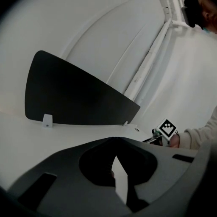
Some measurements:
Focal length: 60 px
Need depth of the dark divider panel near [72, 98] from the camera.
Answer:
approximately 236 mm
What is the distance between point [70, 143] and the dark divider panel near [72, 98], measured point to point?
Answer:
approximately 184 mm
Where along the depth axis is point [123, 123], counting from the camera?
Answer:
approximately 602 mm
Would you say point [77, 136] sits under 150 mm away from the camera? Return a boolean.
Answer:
false
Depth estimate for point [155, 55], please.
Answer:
approximately 417 mm
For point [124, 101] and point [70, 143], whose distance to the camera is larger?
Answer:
point [124, 101]
